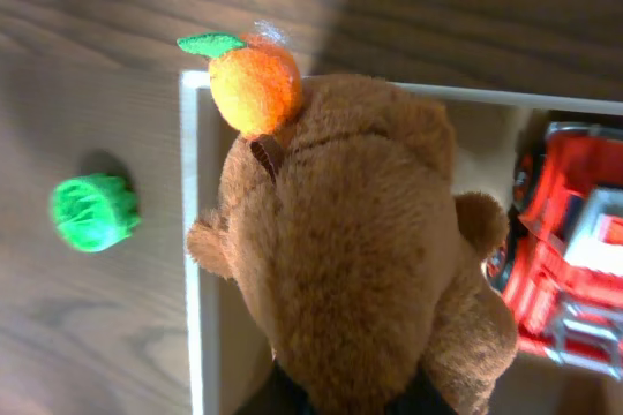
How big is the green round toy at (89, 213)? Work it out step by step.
Actual size ≈ 5.4 cm
Edges: (54, 222), (136, 202)
Size in pixels = √((136 − 54)² + (222 − 202)²) = 84 px
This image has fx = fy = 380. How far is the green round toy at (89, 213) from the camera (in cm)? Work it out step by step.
Distance = focal length × actual size / size in pixels = 380 × 5.4 / 84 = 24.4 cm
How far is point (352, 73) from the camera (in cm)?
20.0
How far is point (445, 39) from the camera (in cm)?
18.4
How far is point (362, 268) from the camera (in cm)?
7.1
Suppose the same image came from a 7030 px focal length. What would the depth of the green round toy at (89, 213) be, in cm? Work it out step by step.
Distance = focal length × actual size / size in pixels = 7030 × 5.4 / 84 = 451.9 cm
